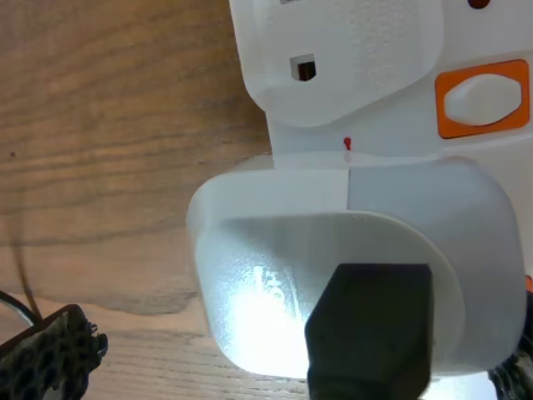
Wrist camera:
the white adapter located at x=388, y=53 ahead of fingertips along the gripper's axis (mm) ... 24
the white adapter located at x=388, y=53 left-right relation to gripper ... right
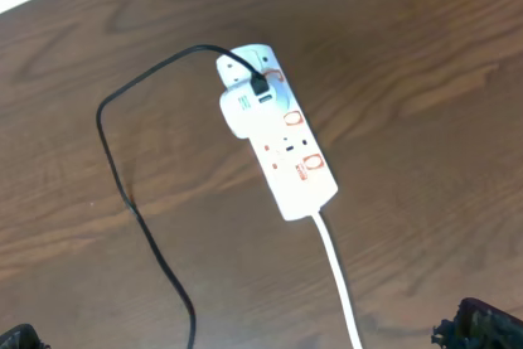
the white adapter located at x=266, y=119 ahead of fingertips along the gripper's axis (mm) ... 359
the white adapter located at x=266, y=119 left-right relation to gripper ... right
